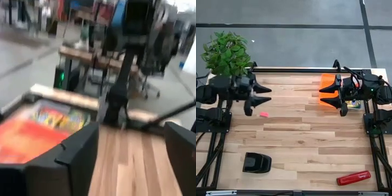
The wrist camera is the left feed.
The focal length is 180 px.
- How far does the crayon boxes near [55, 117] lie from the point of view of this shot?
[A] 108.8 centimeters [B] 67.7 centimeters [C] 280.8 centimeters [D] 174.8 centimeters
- B
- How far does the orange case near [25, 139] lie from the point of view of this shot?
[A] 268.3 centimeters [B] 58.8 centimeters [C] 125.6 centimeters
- B
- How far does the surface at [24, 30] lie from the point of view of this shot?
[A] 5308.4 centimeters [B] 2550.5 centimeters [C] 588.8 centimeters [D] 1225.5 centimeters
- C
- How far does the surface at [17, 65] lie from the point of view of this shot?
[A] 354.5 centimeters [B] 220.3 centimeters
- A
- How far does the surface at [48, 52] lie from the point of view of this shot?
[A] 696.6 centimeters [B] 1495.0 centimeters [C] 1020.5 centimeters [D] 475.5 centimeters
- D
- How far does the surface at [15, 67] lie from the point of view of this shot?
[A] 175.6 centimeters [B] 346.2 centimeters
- B
